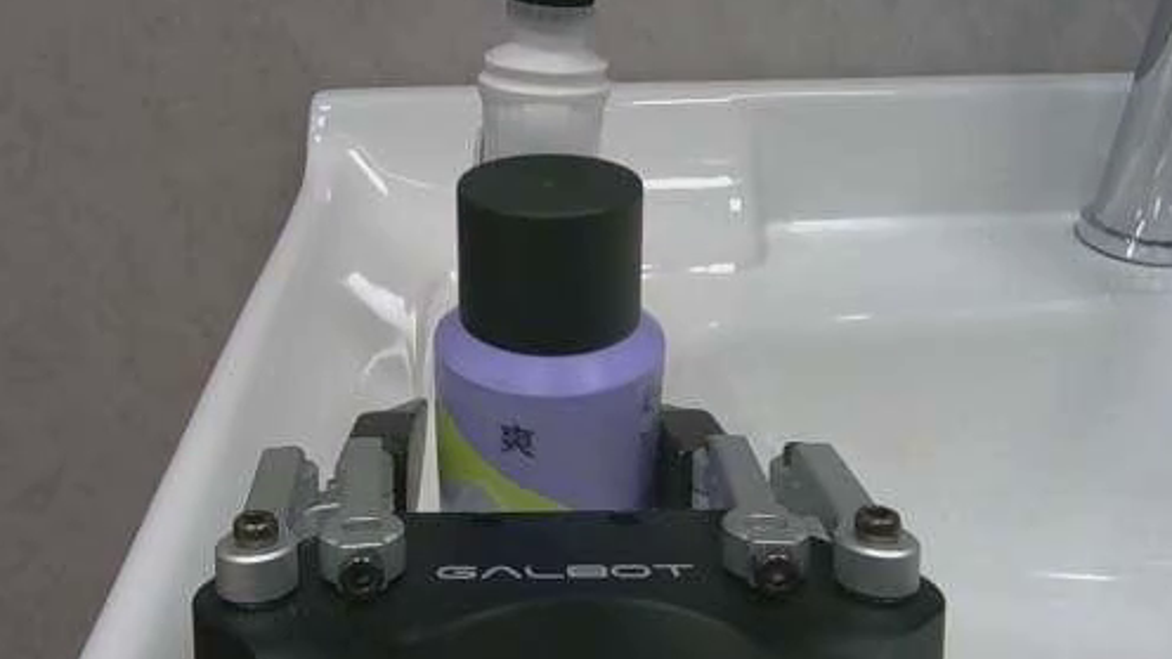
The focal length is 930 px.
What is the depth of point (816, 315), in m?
0.397
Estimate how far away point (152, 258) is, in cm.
50.1
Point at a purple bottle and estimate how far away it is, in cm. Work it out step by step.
Location: (547, 353)
Opposite edges: (435, 333), (662, 333)
Apparent size = 662 - 435 = 227 px
True size ≈ 4.4 cm
Distance = focal length × true size / apparent size = 930 × 4.4 / 227 = 18.0 cm
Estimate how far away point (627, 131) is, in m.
0.455
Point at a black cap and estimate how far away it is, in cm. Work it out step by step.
Location: (547, 223)
Opposite edges: (459, 253), (639, 253)
Apparent size = 639 - 459 = 180 px
True size ≈ 3.3 cm
Distance = focal length × true size / apparent size = 930 × 3.3 / 180 = 17.1 cm
